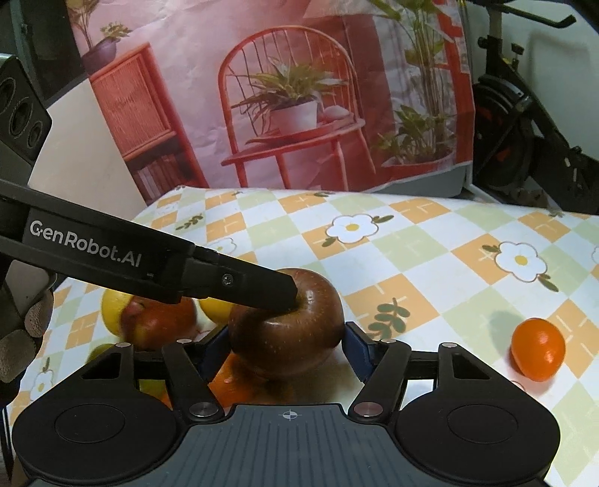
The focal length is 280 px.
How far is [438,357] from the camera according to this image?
0.077m

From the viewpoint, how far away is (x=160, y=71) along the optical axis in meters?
0.573

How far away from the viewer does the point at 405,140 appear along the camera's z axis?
0.844 metres

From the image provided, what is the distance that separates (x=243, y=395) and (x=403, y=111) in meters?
0.952

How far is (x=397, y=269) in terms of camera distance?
229 mm

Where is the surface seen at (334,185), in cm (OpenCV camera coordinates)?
(15.6, -25.3, 89.5)

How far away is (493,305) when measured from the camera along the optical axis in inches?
6.58

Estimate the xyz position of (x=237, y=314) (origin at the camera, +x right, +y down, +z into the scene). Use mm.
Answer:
(-23, 24, 126)

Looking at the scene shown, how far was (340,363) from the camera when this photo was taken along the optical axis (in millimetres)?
177

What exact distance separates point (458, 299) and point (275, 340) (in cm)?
15.3

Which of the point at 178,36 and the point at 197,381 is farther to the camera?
the point at 178,36

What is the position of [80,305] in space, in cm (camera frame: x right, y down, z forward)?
(-30.4, 6.4, 32.7)

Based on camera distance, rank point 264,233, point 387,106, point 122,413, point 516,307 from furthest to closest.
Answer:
point 387,106, point 264,233, point 516,307, point 122,413

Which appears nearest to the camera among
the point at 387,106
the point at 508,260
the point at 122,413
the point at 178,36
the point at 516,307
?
the point at 122,413

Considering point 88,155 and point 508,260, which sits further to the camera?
point 88,155

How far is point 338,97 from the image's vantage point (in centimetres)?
72.8

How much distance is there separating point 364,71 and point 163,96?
596 millimetres

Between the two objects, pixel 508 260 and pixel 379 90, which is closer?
pixel 508 260

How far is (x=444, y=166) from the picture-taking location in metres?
0.925

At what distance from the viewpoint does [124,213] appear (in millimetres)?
1065

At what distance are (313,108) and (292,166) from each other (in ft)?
0.633

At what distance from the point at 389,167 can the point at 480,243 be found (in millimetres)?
766

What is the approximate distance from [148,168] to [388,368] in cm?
84.1
